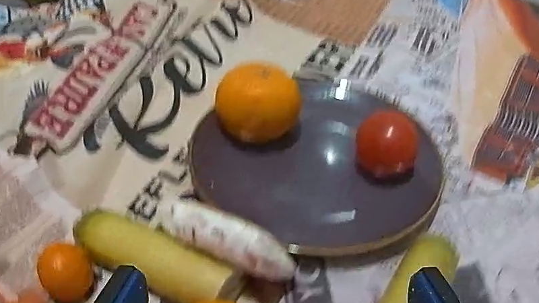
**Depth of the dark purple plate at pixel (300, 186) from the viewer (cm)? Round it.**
31 cm

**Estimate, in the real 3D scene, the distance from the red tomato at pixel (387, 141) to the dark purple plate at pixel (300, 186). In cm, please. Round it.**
7 cm

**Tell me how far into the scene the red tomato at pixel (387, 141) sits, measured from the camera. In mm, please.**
291 mm

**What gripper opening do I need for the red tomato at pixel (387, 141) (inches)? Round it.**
2 in

